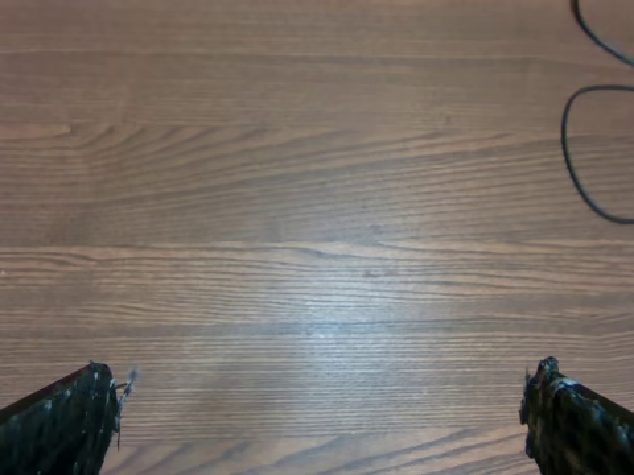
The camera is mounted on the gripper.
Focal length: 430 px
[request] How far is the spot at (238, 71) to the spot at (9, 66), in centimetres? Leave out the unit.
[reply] 22.6
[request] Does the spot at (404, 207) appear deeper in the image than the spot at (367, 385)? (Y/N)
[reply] Y
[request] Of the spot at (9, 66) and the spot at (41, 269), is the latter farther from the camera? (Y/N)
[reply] N
